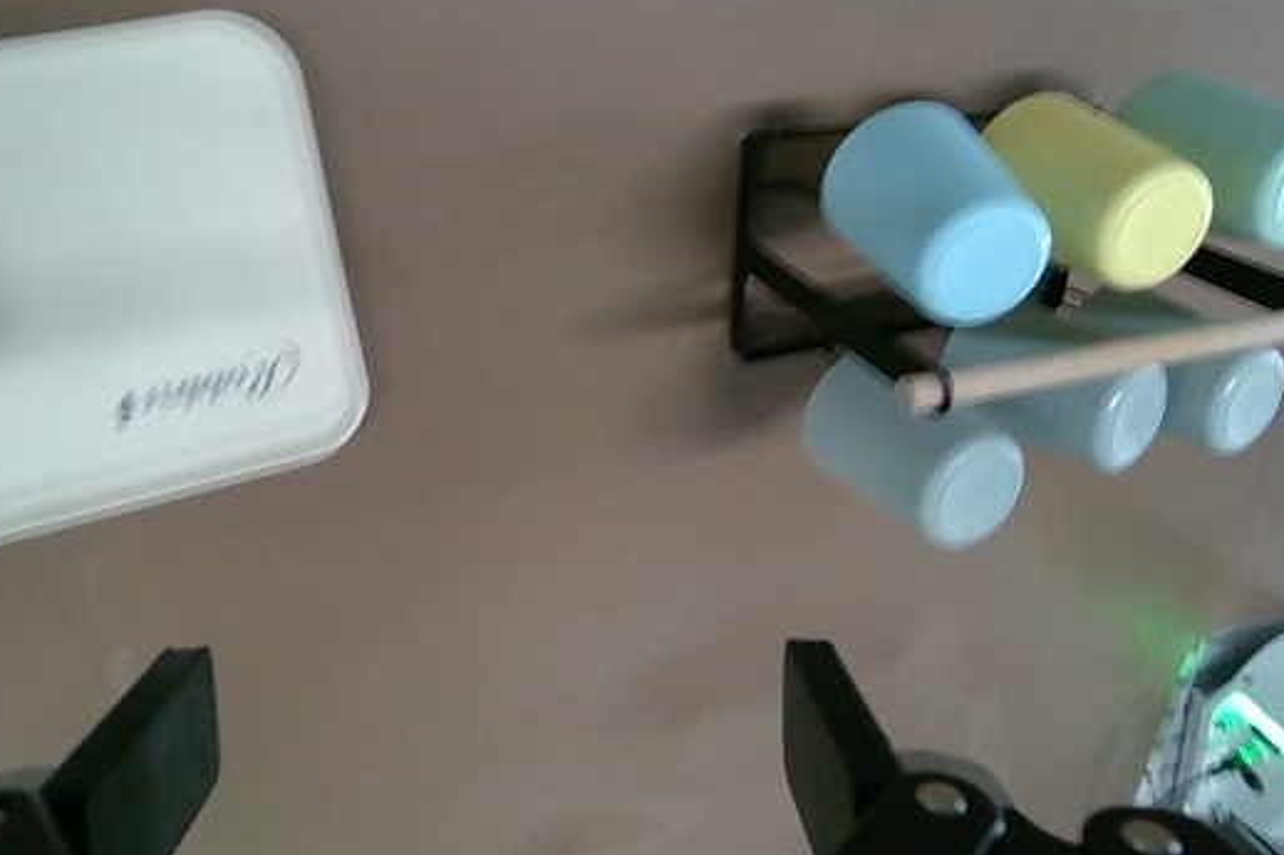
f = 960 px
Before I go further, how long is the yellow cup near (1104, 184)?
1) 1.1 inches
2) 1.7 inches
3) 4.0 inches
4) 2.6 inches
3)
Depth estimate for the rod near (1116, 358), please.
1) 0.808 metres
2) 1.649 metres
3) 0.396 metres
3)
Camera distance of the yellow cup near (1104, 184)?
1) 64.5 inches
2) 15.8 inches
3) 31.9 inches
2)
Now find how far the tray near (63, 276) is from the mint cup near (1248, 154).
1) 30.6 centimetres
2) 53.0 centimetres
2)
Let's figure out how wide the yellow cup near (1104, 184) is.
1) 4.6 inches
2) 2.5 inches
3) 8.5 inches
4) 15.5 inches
2)
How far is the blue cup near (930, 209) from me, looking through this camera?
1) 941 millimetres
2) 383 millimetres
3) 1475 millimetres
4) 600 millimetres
2)
